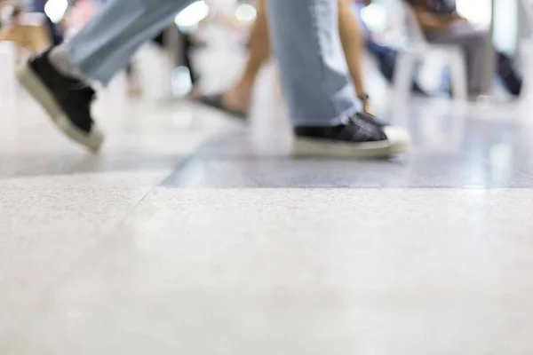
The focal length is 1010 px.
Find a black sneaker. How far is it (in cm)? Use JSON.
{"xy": [352, 139], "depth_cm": 240.6}
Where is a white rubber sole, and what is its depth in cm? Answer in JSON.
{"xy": [354, 148], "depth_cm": 240.0}
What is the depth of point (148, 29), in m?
2.28
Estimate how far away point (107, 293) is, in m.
1.45
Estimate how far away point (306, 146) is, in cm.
245.2
